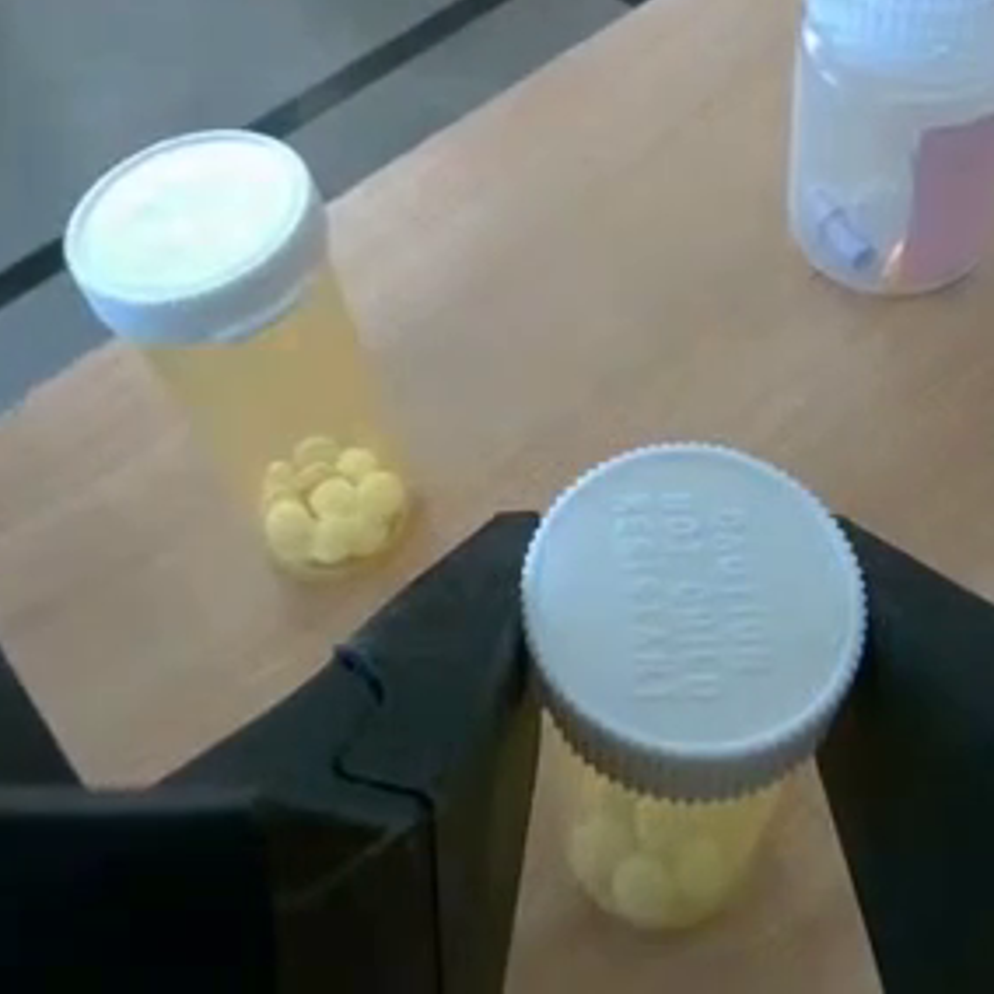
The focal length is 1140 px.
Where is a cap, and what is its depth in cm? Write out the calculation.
Location: (691, 561)
Edge pixels: (693, 446), (693, 799)
Span in pixels = 799 − 446 = 353 px
Physical span ≈ 2.7 cm
Depth = focal length × physical span / span in pixels = 1140 × 2.7 / 353 = 8.7 cm
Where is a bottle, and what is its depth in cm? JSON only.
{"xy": [201, 222], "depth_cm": 12.2}
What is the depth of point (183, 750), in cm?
14.8
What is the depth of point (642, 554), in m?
0.09
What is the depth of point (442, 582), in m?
0.09
